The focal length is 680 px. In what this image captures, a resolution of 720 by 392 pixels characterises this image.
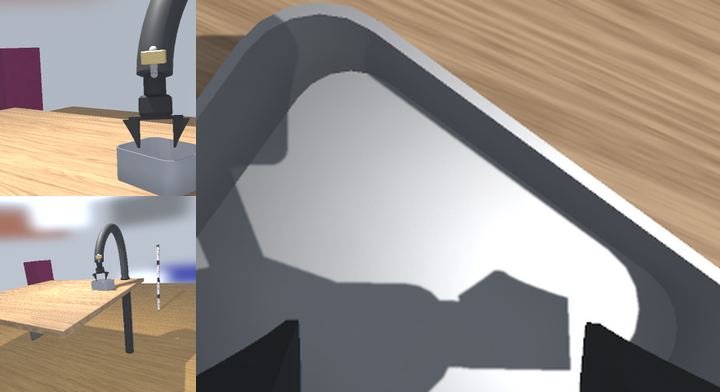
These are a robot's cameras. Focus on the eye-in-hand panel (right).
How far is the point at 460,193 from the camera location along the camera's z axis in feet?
0.72

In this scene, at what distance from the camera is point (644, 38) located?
0.746ft

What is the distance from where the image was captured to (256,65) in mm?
170

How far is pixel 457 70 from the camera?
0.23 m

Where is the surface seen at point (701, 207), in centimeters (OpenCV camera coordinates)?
(7.8, 0.4, 22.6)

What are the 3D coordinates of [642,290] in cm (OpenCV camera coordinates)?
(5.9, 3.0, 22.2)

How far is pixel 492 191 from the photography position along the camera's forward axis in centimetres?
22.1

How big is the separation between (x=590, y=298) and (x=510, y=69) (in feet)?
0.26

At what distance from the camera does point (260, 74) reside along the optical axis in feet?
0.57

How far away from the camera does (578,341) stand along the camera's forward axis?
0.22 metres

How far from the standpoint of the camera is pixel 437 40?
0.738 feet

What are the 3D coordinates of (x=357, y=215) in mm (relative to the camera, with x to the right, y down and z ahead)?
(-33, 6, 219)

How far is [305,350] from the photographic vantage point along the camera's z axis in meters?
0.22
